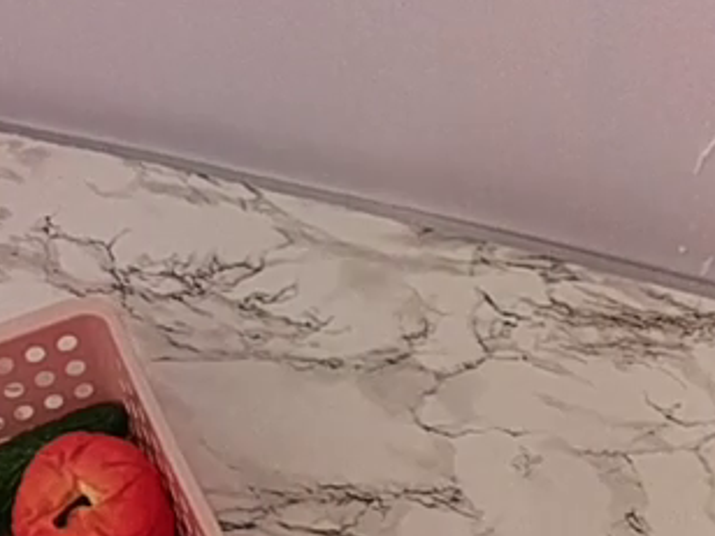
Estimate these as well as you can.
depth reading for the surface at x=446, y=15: 425 mm
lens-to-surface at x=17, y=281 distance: 441 mm
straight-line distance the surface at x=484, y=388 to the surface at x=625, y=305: 111 mm
